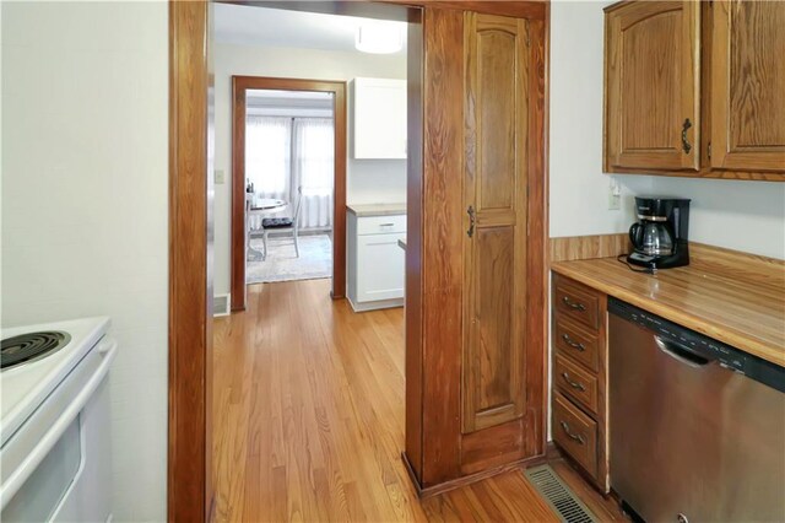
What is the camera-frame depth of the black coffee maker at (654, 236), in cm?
199.2
